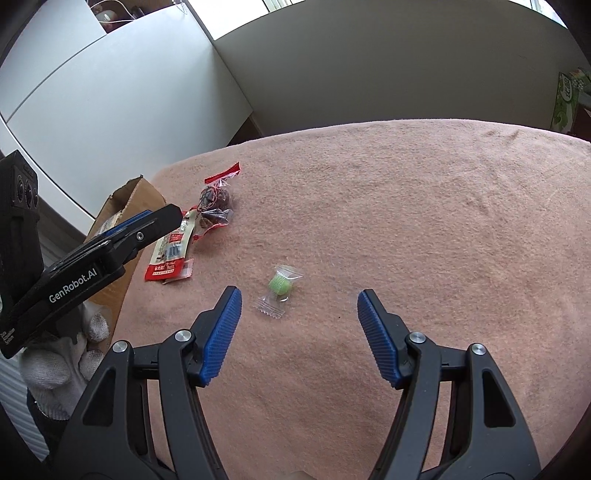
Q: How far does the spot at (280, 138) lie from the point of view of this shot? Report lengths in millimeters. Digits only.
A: 287
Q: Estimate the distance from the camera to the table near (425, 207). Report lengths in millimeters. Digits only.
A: 157
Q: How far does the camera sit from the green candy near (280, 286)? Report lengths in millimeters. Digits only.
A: 160
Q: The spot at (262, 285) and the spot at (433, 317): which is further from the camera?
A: spot at (262, 285)
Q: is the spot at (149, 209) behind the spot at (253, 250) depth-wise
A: yes
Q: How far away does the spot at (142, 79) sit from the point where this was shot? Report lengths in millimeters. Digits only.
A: 359
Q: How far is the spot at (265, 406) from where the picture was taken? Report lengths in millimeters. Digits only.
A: 119
